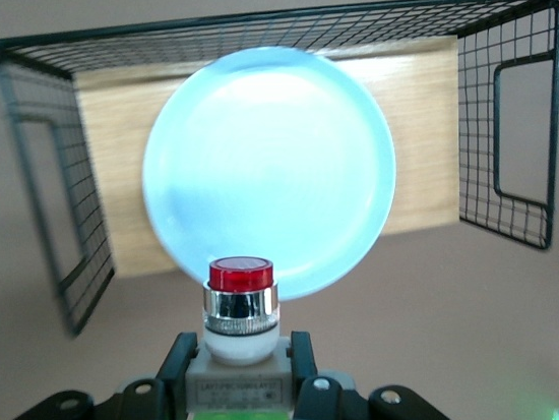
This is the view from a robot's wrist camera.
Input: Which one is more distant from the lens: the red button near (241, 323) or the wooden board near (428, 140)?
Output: The wooden board
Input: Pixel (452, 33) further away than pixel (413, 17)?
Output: Yes
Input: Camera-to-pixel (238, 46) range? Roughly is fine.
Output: Roughly 25 centimetres
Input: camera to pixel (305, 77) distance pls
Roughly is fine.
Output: Roughly 28 centimetres
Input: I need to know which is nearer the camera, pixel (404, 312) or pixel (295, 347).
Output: Pixel (295, 347)
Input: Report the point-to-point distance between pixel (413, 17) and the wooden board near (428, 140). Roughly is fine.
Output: Roughly 11 centimetres
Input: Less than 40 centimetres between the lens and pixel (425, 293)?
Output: No
